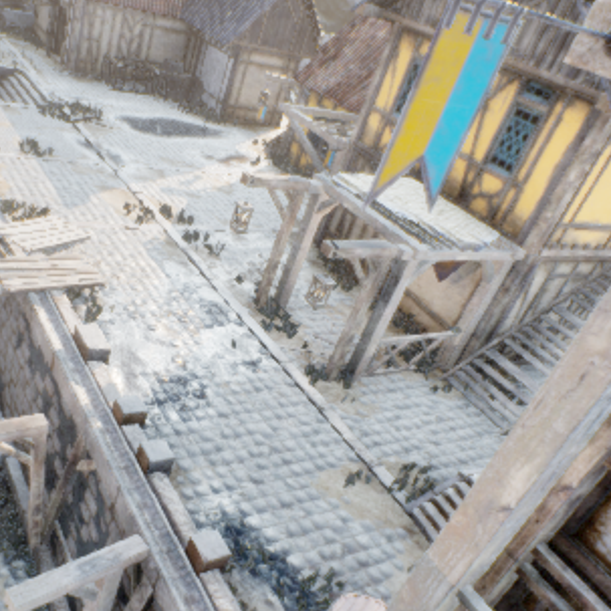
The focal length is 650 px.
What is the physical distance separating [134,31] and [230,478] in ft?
76.5

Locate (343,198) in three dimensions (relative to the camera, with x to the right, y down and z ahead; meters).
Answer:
(0.65, -2.07, 13.06)

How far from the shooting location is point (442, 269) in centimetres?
1504

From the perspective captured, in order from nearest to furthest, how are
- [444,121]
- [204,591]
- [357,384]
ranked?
[444,121]
[204,591]
[357,384]

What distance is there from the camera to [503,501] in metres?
3.78

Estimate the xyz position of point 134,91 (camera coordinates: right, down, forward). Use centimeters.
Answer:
(-725, -888, 2649)

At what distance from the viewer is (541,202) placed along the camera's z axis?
1346 cm

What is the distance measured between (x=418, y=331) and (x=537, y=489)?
39.6ft

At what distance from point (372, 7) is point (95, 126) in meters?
10.5

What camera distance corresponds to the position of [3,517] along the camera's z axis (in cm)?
1100

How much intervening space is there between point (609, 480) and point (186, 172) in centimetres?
1794

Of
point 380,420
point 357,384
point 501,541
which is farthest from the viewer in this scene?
point 357,384

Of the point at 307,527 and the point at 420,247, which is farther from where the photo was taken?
the point at 420,247

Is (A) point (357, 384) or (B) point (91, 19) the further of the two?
(B) point (91, 19)

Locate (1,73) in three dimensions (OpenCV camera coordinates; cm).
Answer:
(-1200, -911, 2415)

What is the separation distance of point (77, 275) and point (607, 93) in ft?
32.2

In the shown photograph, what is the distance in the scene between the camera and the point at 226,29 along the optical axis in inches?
1006

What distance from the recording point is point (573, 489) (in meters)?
4.13

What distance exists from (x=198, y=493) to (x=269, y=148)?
1829cm

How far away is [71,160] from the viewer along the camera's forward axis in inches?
717

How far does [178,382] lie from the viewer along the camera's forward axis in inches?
438

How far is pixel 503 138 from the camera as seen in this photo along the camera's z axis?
14.1 metres

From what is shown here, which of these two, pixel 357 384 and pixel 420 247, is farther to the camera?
pixel 357 384
